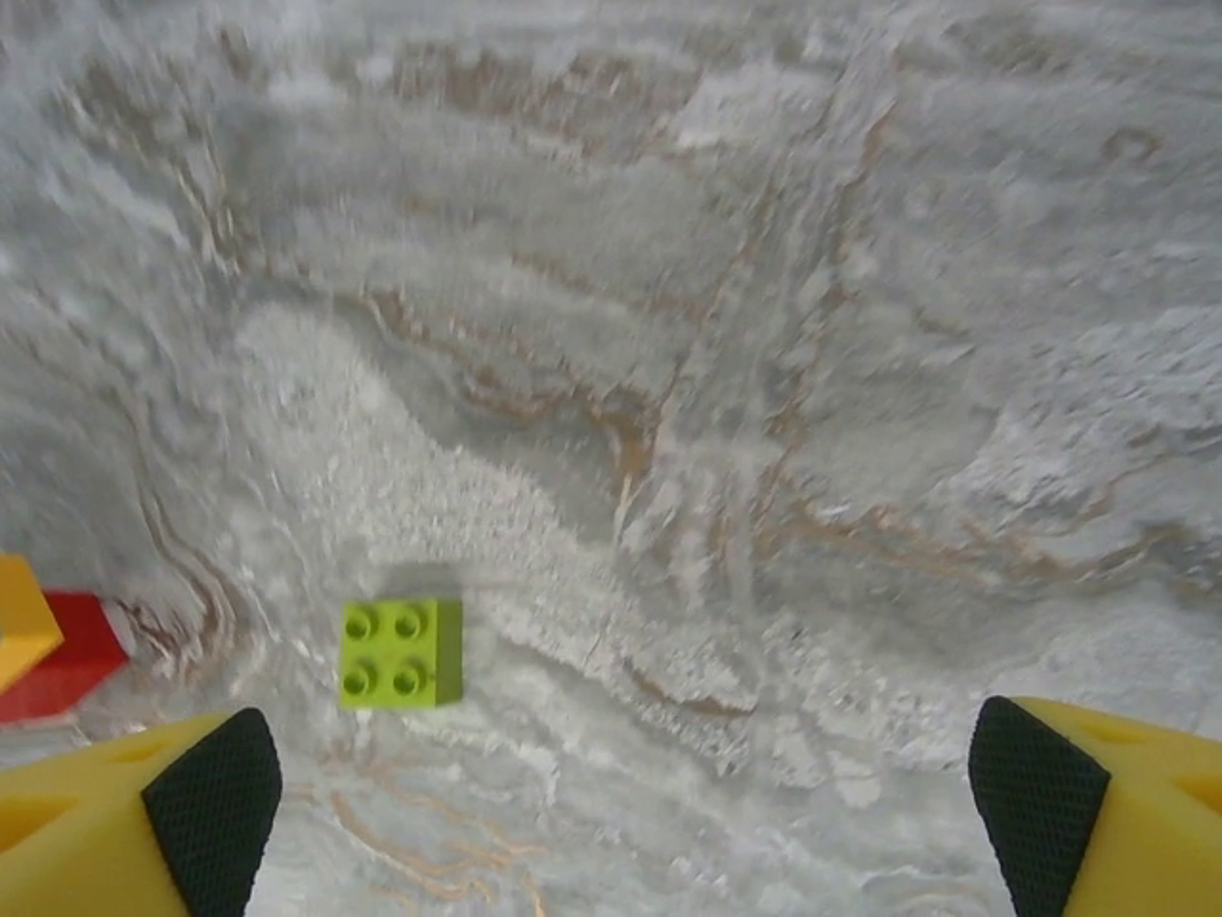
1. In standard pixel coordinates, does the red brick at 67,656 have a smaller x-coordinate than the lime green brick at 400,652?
yes
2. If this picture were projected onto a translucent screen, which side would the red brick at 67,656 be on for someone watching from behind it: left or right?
right
